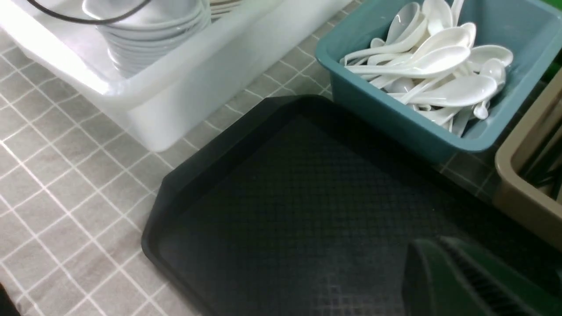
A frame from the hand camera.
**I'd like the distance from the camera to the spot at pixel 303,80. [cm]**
56.6 cm

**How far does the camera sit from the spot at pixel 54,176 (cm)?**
46.7 cm

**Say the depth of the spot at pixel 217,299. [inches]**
15.7 in

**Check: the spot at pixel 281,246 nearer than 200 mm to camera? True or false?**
False

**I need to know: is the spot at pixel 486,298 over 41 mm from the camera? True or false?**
True

